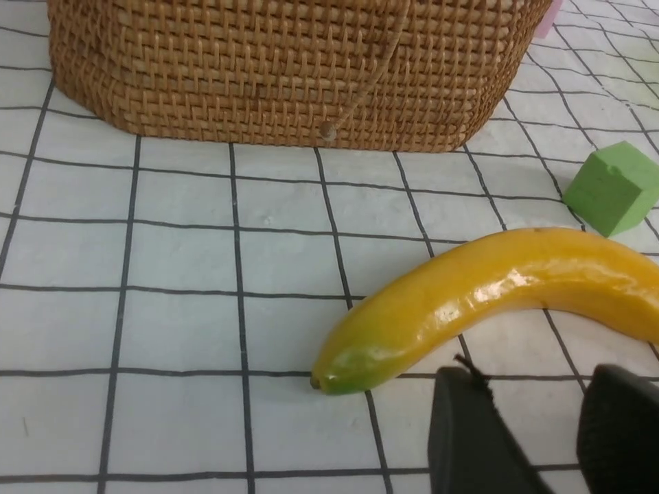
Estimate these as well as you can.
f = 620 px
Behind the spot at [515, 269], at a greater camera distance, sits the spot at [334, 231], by 40 mm.
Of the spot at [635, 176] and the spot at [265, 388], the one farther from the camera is the spot at [635, 176].
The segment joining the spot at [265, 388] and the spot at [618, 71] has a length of 423 mm.
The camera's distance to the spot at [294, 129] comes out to 338 mm.
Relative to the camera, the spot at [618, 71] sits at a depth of 513 mm.
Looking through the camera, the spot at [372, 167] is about 351 mm away.
